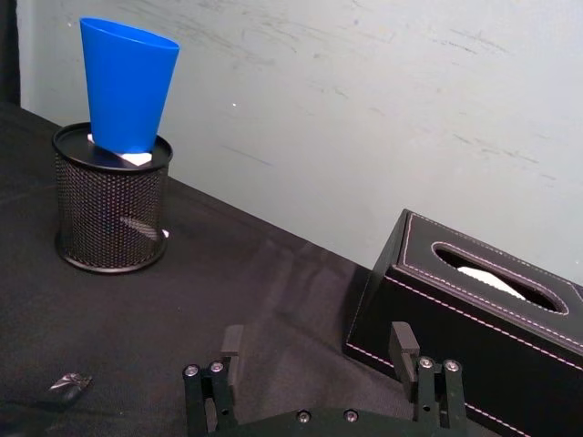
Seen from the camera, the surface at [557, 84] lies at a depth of 54.4 cm.
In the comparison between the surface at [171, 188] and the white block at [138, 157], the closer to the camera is the white block at [138, 157].
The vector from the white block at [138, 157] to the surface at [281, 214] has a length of 52.3 cm.
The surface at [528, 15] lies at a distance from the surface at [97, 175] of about 62.0 cm.
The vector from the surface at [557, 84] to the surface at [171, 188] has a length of 58.9 cm.
